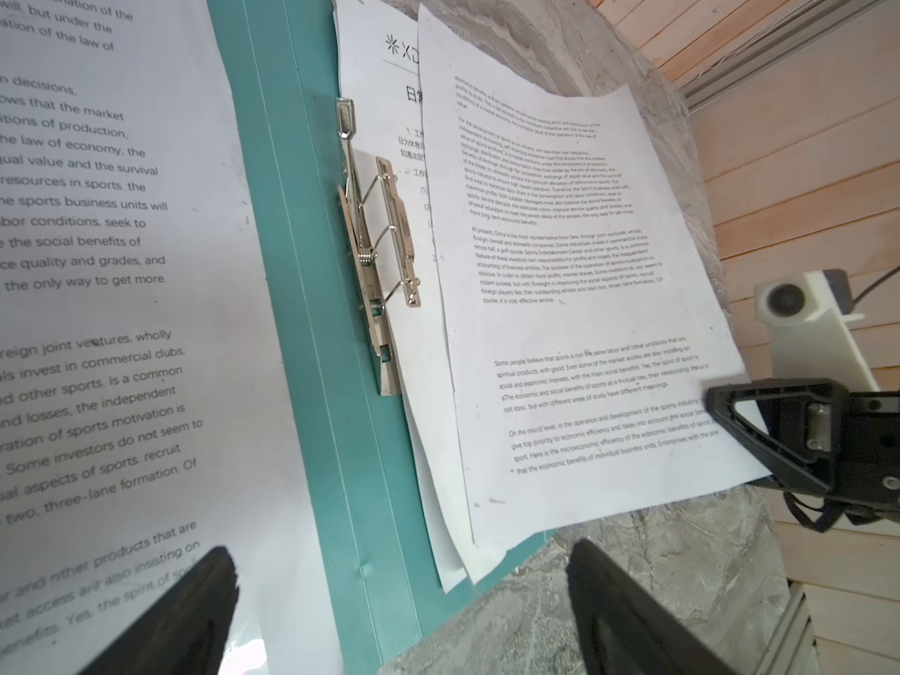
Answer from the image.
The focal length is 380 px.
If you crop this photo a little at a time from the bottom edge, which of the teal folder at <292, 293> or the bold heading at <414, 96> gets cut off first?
the teal folder
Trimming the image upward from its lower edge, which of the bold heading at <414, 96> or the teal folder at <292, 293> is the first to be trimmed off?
the teal folder
